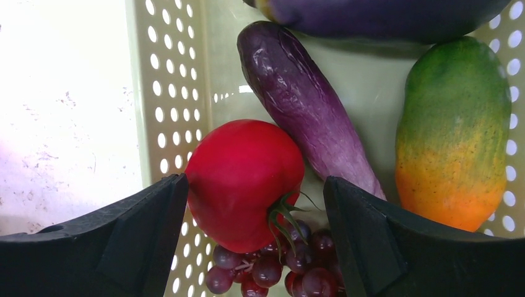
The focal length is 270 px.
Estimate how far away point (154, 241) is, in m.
0.104
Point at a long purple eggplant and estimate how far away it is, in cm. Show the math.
Location: (427, 21)
Endpoints: (275, 21), (486, 21)
Span in pixels = 486 - 275 = 211 px
Real span ≈ 11.2 cm
Distance from the camera = focal length · real span / span in pixels = 270 · 11.2 / 211 = 14.3 cm
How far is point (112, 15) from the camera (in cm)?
22.7
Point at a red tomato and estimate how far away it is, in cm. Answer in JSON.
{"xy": [245, 169], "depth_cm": 14.3}
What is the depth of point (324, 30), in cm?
15.9
